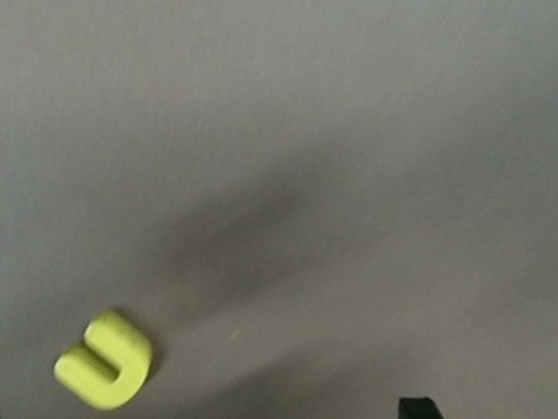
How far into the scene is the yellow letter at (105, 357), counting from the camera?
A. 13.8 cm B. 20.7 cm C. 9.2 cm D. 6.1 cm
B. 20.7 cm
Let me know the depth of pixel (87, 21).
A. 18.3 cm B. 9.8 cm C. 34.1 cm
A. 18.3 cm
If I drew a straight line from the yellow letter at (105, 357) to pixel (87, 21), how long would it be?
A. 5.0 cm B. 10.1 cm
B. 10.1 cm
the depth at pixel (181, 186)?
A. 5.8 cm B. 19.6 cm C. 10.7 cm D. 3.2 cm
B. 19.6 cm
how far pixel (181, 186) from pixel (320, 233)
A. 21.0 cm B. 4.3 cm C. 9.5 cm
B. 4.3 cm
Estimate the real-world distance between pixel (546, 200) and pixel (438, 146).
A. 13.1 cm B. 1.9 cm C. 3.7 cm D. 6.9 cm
C. 3.7 cm
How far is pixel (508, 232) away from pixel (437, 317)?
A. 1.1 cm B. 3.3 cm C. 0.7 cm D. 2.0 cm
B. 3.3 cm
